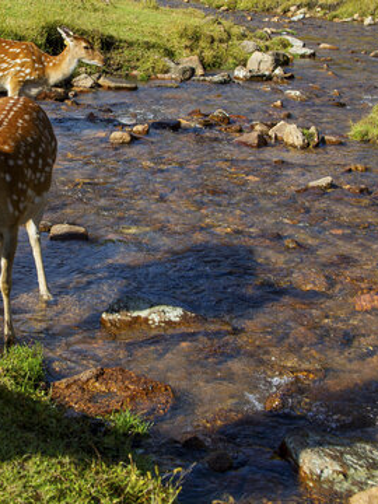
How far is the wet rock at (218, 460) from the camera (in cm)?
496.1
